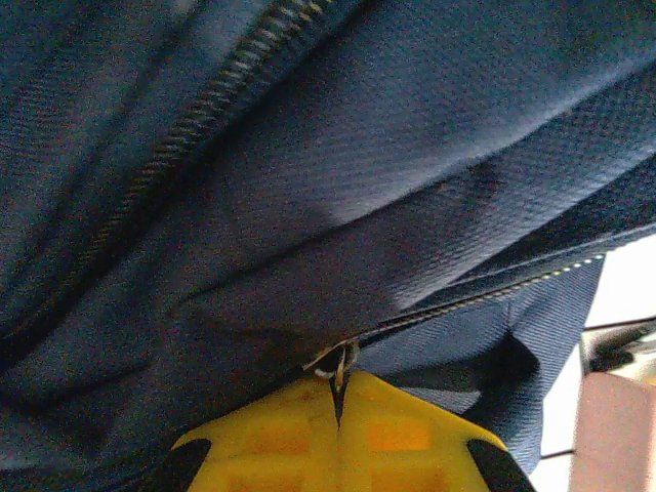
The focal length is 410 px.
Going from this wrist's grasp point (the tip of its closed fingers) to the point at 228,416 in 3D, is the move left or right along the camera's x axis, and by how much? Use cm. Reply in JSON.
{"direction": "left", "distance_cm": 1.9}

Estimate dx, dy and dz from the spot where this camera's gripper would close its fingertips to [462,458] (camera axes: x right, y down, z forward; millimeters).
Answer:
(19, -3, -34)

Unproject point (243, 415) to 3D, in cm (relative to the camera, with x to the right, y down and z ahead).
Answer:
(-1.5, 3.0, 7.1)

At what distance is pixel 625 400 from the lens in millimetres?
311

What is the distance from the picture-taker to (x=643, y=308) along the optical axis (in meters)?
0.37

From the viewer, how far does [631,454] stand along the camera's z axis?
300 mm

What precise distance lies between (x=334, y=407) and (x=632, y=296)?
403 mm

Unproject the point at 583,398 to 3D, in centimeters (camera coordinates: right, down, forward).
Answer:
(22.0, 12.8, 34.3)

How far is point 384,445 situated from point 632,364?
402mm

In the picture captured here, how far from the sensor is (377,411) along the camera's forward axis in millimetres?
73

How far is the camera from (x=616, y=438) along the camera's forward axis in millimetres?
311

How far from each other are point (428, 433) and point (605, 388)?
1.129ft

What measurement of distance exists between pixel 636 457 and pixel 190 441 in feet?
1.20

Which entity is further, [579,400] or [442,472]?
[579,400]

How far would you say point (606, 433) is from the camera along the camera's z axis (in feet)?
1.04

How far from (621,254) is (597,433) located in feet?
0.52

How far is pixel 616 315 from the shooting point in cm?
36.1

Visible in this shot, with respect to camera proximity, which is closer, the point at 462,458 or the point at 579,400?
the point at 462,458

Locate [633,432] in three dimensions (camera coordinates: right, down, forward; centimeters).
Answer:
(23.1, 13.8, 30.2)

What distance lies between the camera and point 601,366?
35.0 centimetres

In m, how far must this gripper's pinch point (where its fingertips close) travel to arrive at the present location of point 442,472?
0.04

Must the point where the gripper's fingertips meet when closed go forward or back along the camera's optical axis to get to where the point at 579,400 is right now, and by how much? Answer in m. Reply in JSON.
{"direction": "forward", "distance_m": 0.251}

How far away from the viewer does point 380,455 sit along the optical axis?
60mm

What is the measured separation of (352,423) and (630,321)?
15.93 inches
